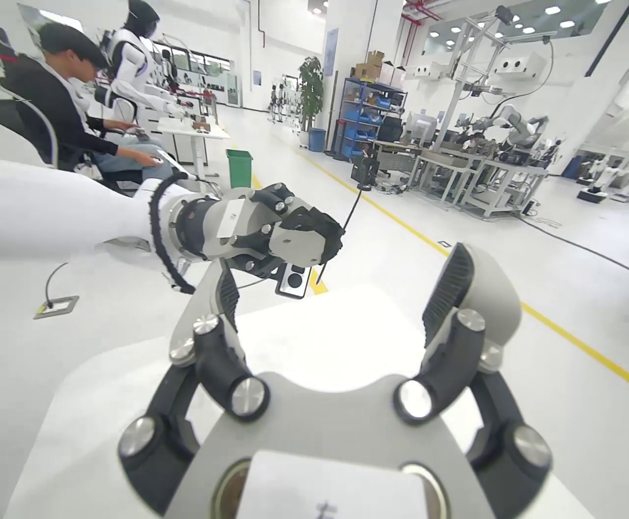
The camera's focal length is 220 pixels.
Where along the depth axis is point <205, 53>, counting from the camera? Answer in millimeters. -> Roughly 5086 mm.
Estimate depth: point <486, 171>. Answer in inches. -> It's about 136.1 in away.
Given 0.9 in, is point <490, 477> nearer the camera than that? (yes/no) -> No
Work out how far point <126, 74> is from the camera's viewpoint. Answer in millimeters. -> 1746 mm from the camera.
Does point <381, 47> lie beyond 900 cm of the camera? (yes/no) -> No
